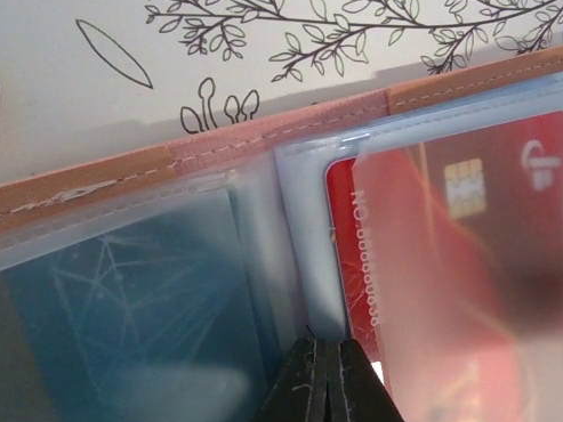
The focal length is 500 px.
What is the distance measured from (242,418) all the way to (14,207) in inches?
1.99

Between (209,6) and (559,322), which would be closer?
(209,6)

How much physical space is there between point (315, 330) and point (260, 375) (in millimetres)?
13

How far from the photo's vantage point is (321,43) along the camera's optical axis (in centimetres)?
9.0

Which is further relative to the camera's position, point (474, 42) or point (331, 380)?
point (474, 42)

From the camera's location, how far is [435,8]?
97mm

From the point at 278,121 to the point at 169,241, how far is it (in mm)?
28

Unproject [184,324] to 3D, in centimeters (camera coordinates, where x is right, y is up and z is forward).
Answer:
(-1.5, -1.8, 8.1)

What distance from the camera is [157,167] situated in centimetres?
8.2

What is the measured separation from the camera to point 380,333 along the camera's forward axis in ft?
0.31

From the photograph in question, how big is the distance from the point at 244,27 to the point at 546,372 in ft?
0.32

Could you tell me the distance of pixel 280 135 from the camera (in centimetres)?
8.8

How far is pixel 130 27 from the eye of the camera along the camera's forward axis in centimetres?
7.8

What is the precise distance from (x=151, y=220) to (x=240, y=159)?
19 mm

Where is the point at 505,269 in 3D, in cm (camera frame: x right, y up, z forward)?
(4.7, -1.2, 10.0)

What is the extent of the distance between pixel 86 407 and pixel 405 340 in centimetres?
5.7

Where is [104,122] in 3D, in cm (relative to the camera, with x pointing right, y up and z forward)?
(-2.7, 1.4, 7.9)

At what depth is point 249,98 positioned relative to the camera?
0.09 metres

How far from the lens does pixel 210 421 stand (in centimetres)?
8.5

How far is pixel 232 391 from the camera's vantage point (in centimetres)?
8.7
